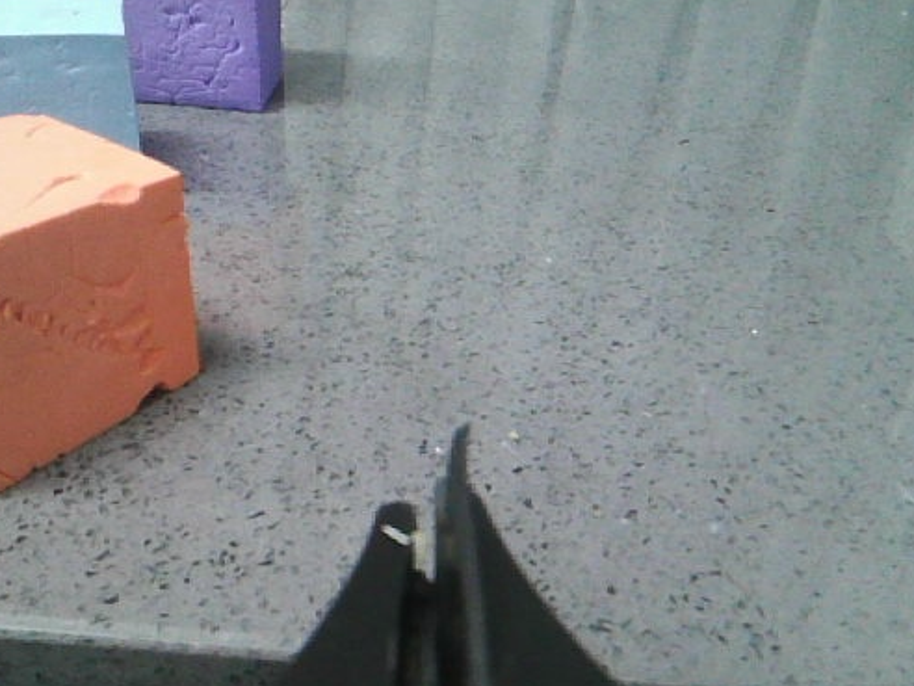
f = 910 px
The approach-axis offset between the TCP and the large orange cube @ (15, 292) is 83 mm.
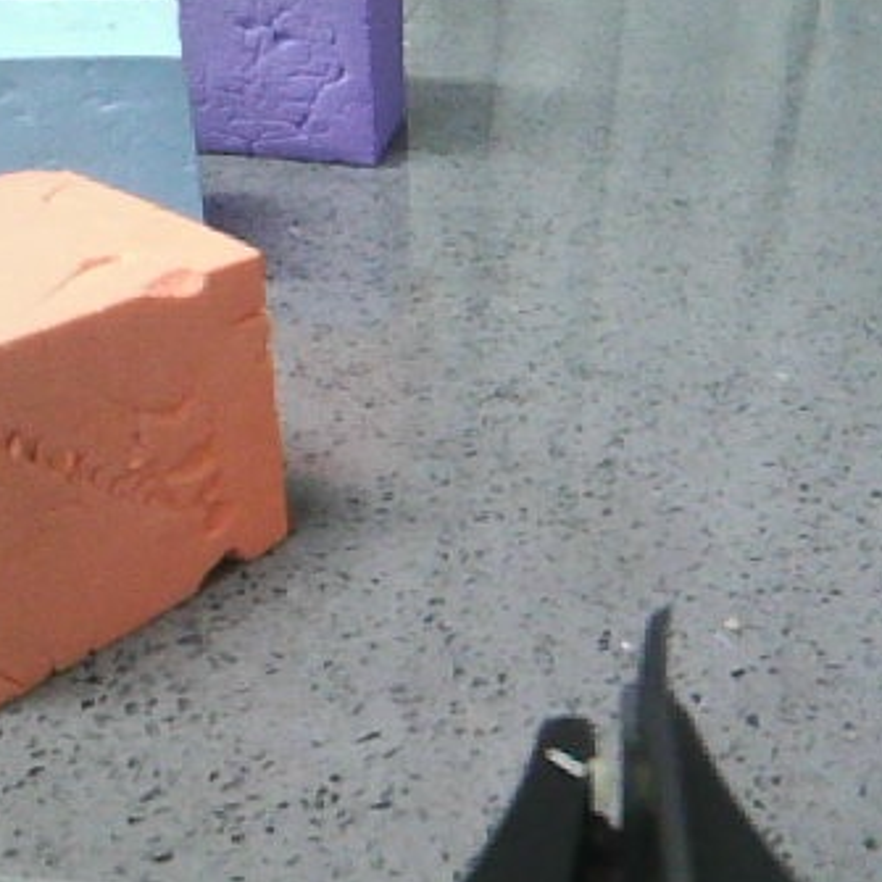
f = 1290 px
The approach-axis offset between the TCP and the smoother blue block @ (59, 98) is 216 mm.
